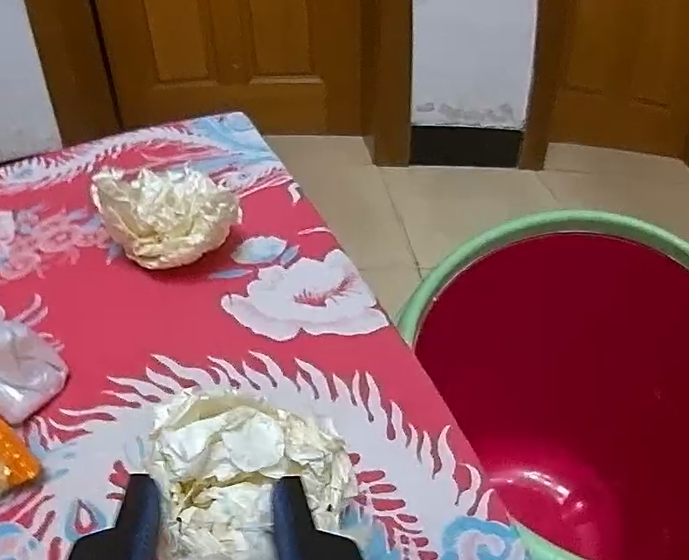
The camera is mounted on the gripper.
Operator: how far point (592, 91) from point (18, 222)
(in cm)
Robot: It's about 184.3 cm.
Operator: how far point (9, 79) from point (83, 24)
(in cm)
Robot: It's about 27.5 cm.
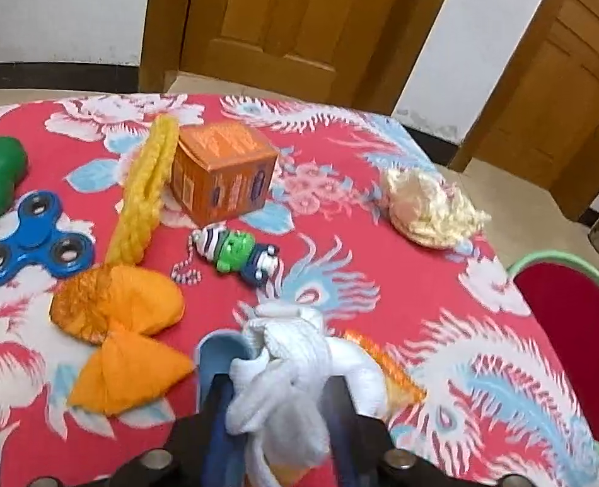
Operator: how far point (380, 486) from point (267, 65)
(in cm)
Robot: It's about 168.9 cm.
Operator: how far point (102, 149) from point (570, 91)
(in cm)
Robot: It's about 206.8 cm.
